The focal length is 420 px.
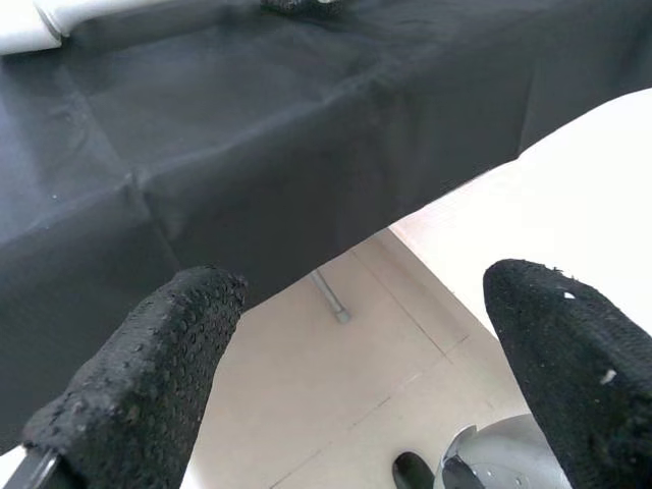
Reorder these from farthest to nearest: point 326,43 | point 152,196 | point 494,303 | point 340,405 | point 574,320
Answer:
point 340,405
point 326,43
point 152,196
point 494,303
point 574,320

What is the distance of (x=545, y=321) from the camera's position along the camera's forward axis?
0.248ft

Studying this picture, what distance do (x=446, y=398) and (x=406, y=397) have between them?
0.084 m

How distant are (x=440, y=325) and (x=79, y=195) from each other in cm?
89.1

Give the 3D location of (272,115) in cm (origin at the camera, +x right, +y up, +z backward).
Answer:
(-3.0, 6.6, -21.3)

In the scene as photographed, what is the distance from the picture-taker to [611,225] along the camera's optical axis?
52.6 centimetres

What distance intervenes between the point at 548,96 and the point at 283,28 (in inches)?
8.04

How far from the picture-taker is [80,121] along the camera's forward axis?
0.214m

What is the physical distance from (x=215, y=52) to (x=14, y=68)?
121 millimetres

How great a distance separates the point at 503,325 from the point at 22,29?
27.7 centimetres

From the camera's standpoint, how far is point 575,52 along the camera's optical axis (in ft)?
0.985

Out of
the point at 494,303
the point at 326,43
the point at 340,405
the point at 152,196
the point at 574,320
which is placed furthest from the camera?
the point at 340,405

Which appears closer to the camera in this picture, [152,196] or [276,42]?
[152,196]

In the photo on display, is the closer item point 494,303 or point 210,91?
point 494,303

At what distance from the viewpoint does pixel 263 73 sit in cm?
23.8

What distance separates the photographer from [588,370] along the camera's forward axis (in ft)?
0.213

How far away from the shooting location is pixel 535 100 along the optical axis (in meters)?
0.309

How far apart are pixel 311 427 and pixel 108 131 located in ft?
2.568

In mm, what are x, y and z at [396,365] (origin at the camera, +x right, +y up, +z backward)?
(148, -268, -917)

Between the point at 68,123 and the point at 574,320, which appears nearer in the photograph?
the point at 574,320

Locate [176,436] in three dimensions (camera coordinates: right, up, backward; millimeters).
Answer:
(-25, -31, -67)

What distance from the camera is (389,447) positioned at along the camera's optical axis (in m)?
0.832

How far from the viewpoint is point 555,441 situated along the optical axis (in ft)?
0.241
